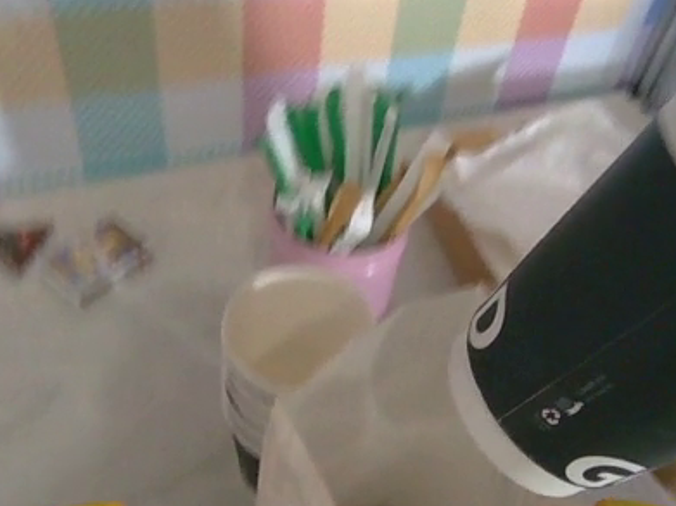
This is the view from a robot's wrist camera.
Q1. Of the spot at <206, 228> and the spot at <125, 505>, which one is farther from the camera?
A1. The spot at <206, 228>.

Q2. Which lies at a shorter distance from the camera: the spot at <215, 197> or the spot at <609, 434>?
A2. The spot at <609, 434>.

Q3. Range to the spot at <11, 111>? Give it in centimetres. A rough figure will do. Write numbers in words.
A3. Sixty-five centimetres.

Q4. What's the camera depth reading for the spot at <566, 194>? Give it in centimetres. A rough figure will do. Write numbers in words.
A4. Seventy-two centimetres.

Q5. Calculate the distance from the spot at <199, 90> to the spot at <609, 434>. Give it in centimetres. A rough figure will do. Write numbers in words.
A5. Sixty-three centimetres.

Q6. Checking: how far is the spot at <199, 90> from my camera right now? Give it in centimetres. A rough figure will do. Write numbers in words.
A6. Seventy-two centimetres.

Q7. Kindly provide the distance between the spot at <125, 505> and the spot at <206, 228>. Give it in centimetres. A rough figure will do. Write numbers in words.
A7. Twenty-nine centimetres.

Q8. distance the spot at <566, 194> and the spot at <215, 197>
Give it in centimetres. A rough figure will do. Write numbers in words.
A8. Thirty-seven centimetres.

